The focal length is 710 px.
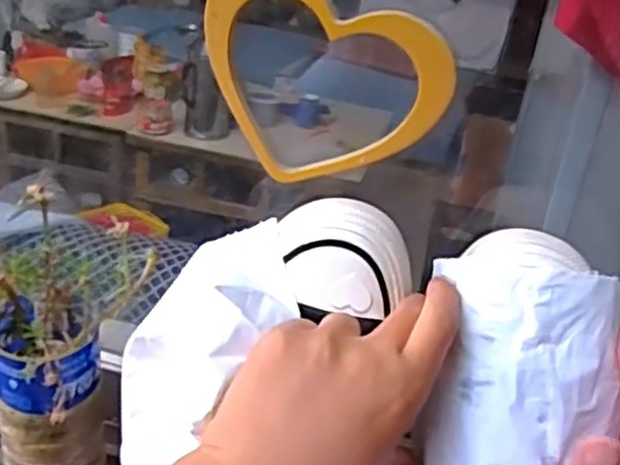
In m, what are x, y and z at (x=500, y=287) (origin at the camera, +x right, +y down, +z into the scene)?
(0.096, 0.027, 0.360)

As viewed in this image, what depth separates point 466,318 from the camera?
0.366 meters

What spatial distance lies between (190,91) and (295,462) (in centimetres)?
224.4

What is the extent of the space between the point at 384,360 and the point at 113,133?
251.2cm

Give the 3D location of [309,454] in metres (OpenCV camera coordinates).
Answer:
(0.000, 0.089, 0.295)

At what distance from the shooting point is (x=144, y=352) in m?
0.359

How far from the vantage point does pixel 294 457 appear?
0.962 feet

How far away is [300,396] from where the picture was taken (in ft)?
1.005

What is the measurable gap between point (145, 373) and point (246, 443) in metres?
0.089

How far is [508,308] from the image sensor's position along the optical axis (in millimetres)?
355

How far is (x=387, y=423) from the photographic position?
31.0 centimetres

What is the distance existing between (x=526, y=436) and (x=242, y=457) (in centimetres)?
14.2

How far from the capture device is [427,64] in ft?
1.200

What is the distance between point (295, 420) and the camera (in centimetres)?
30.1

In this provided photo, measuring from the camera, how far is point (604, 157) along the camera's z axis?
1.833 feet

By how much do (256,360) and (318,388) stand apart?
3.2cm

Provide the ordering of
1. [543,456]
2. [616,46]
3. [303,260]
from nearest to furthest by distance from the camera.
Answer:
[543,456]
[303,260]
[616,46]

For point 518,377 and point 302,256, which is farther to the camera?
point 302,256

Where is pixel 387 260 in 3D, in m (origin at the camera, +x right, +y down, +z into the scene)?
(0.041, 0.014, 0.380)

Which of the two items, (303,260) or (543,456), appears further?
(303,260)

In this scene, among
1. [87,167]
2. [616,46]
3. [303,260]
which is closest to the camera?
[303,260]

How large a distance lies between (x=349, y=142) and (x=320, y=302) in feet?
8.436
